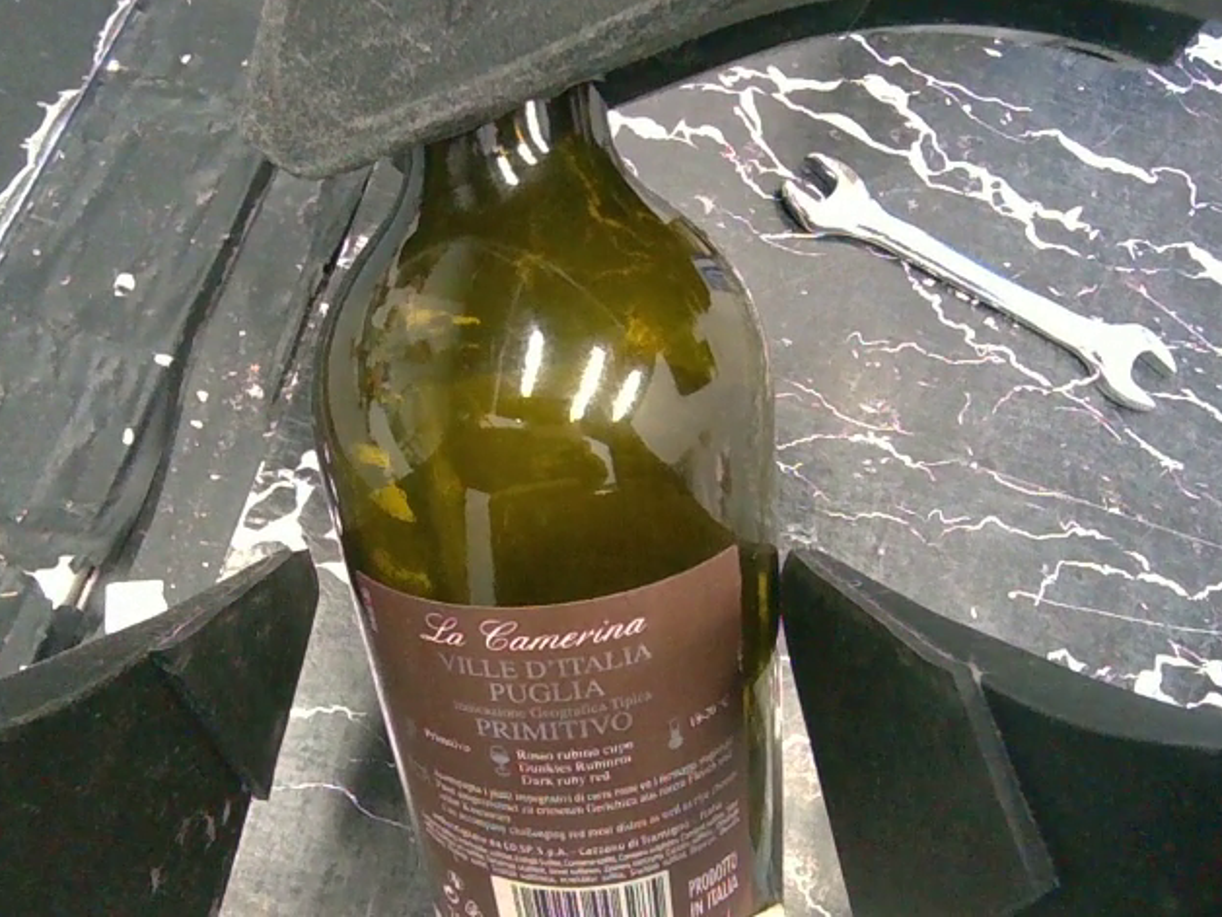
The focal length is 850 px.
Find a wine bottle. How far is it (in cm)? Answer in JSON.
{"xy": [545, 396], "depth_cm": 10.9}
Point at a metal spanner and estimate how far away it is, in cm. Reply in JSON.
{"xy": [837, 215], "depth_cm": 32.4}
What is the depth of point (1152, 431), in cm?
32.8
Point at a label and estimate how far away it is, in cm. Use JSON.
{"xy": [563, 707], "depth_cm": 12.0}
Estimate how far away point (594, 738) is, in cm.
12.2
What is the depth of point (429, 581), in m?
0.12
